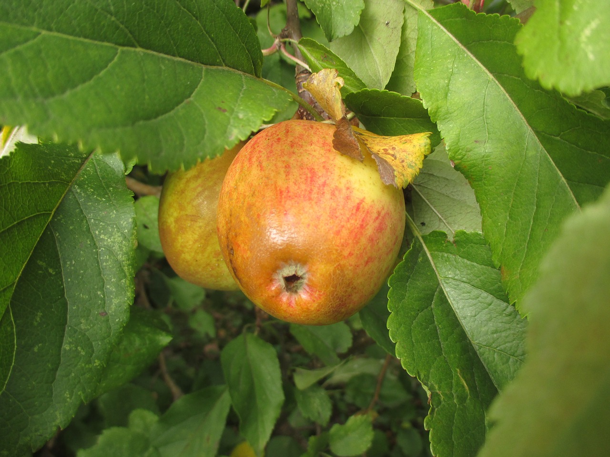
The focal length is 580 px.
Ignore everything else; how wide is the red and yellow apple at (307, 224) (centimetres)? Leave out the unit.
6.3
Please work out how wide the withered yellow leaf at (396, 154) is. Answer in centimetres. Leave out the unit.
1.8
distance the green leaf at (391, 113) and the withered yellow leaf at (396, 154)
Answer in centimetres. Leave out the unit.
2.6
Which is closer: the red and yellow apple at (307, 224), the green leaf at (391, 113)?
red and yellow apple
